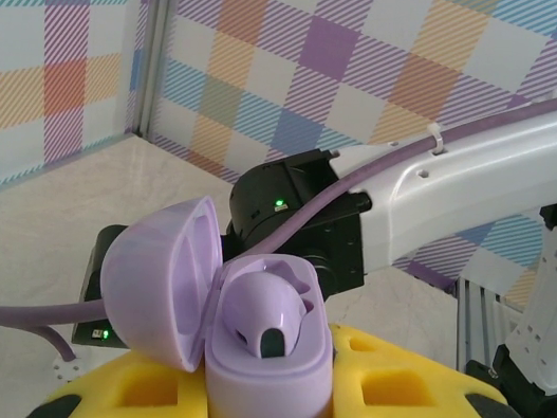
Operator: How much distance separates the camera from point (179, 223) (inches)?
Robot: 2.8 in
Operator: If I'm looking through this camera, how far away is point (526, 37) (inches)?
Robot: 24.2 in
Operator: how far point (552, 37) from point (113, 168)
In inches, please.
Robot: 29.1 in
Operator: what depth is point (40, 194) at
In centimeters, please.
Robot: 63.2 cm
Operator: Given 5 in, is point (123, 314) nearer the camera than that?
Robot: yes
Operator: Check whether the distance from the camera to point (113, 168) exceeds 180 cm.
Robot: no
